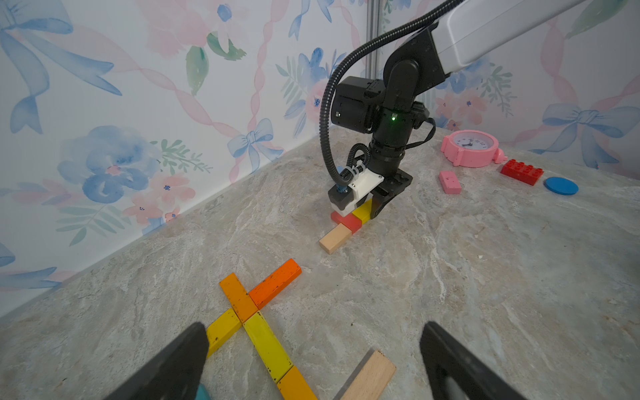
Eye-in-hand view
1. left/right + up/down from the gripper's centerline to the yellow block seen at (278, 364)
No need to be exact.
Left 47 mm, down 215 mm.
2. The flat-lying red rectangular wooden block seen at (287, 272), relative to the gripper: left side or right side?
Left.
3. Quick one: depth of the bare wooden rectangular block seen at (334, 239)? No need to be exact.
418 mm.
4. How far is the flat-lying red rectangular wooden block seen at (287, 272) in front of your fingers, counting only the gripper's forward direction? No need to be exact.
226 mm.
5. Looking down the gripper's axis, how far ahead of the tips is the yellow block seen at (278, 364)? No need to be exact.
107 mm.
6. For alignment with the bare wooden rectangular block seen at (334, 239), is a left correction of the hand required? (yes/no)
No.
